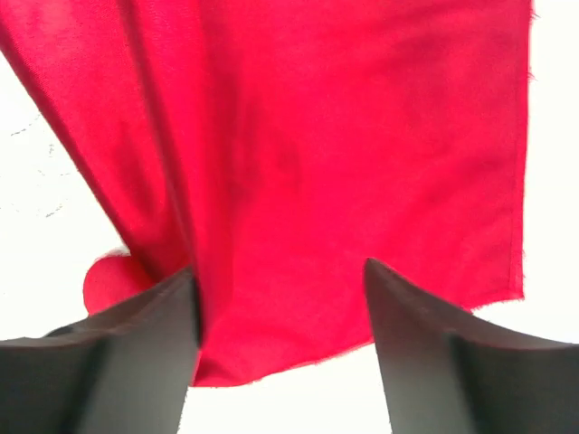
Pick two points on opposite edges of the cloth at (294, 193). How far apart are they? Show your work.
Actual size ≈ 28.9 cm
Opposite edges: (94, 193), (522, 193)
Size in the image = 522 − 94 = 428 px
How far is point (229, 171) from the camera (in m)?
0.220
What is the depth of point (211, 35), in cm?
18.8
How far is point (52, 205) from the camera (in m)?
0.216
